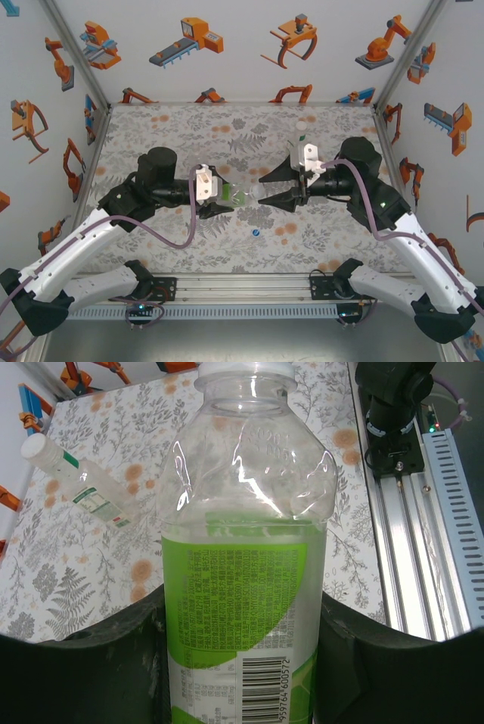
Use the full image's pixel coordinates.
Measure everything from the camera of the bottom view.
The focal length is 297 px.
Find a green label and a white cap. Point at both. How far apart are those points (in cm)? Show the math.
Green label: at (242, 589), depth ≈ 7.9 cm
White cap: at (36, 447), depth ≈ 37.1 cm
Difference across the image ≈ 29.0 cm
Depth difference = 37.1 - 7.9 = 29.2 cm
Straight-line distance = √(difference across the image² + depth difference²) = √(29.0² + 29.2²) = 41.2 cm
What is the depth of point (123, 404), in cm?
68.8
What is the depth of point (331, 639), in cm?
8.2
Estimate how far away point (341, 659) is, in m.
0.074
